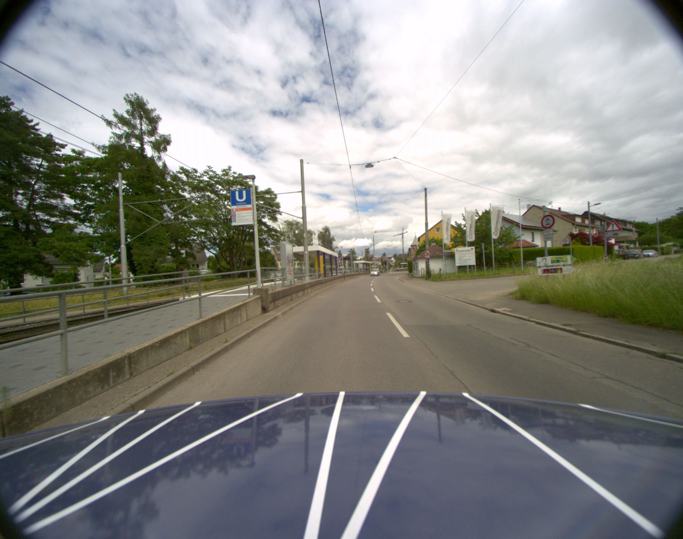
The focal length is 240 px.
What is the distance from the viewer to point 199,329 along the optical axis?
15.7ft

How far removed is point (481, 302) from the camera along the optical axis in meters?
10.4

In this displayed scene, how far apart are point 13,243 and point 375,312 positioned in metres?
29.6

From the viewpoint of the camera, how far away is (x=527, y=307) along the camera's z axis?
8.73 m

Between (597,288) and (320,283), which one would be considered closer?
(597,288)

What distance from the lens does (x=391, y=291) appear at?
17470 millimetres

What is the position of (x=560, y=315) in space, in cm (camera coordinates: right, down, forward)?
(649, 128, 714)

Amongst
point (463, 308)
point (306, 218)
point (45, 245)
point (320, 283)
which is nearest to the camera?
point (463, 308)

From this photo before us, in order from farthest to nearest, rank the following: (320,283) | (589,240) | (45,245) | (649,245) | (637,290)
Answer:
1. (649,245)
2. (589,240)
3. (45,245)
4. (320,283)
5. (637,290)

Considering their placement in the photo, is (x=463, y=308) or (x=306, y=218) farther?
(x=306, y=218)

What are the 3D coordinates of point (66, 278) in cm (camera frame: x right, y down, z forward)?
(-4303, 103, 3739)

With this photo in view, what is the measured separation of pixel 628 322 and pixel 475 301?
548 centimetres

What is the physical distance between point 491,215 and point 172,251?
36.6 meters

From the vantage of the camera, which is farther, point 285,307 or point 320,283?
point 320,283

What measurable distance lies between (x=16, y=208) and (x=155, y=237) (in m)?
10.7

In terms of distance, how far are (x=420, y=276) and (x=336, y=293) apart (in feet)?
60.7

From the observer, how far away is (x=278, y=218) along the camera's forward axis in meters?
39.0

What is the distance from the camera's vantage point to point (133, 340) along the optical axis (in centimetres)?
418

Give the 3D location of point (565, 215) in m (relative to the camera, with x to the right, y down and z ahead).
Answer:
(41.06, -10.44, 44.27)

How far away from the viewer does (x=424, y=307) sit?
1010 cm

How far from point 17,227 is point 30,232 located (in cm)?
82

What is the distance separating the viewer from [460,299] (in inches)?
467

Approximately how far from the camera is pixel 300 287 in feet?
42.4
